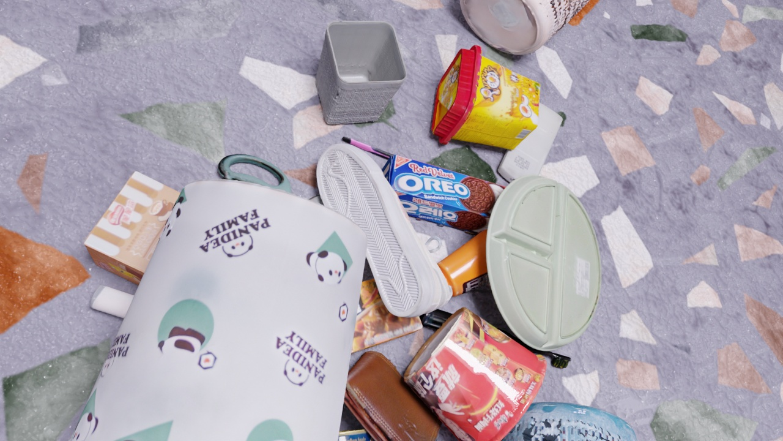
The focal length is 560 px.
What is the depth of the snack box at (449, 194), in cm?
74.8
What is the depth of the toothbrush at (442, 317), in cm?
71.5
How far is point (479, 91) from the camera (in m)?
0.724
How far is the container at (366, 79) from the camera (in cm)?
73.4
